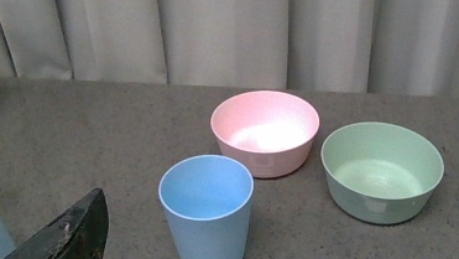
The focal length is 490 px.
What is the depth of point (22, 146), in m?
0.59
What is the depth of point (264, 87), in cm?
70.7
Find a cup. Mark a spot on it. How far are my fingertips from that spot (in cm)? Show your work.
Where the fingertips would meet: pixel (298, 202), depth ~ 10.0 cm
Cup: pixel (207, 190), depth ~ 44.6 cm
Ahead = object depth - fingertip depth = 44.6 - 10.0 = 34.6 cm
Right of the fingertips ~ -5.5 cm
Down from the fingertips ~ 6.7 cm
Distance = sqrt(ahead**2 + right**2 + down**2) = sqrt(34.6**2 + (-5.5)**2 + 6.7**2) = 35.7 cm
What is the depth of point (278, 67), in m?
0.69
